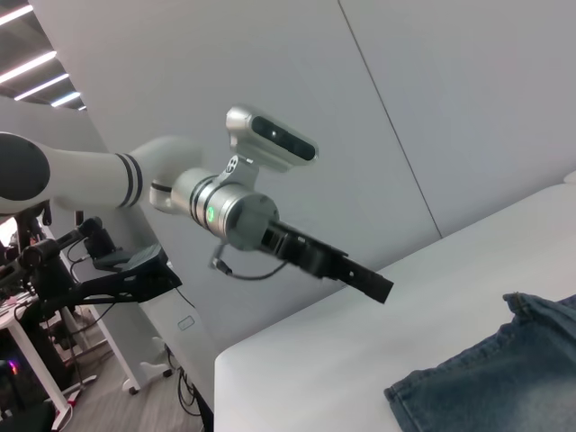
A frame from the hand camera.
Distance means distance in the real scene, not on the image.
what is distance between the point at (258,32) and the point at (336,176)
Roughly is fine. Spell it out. ten inches
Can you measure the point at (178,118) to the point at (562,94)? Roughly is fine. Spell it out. twenty-four inches
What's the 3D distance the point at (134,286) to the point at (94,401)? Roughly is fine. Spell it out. seventy-eight inches
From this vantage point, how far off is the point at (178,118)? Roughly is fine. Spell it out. thirty-two inches
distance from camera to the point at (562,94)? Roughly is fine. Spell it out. thirty-four inches
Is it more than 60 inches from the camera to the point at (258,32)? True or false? false
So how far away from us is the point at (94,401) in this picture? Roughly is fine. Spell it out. one hundred thirty inches
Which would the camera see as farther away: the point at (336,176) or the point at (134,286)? the point at (134,286)
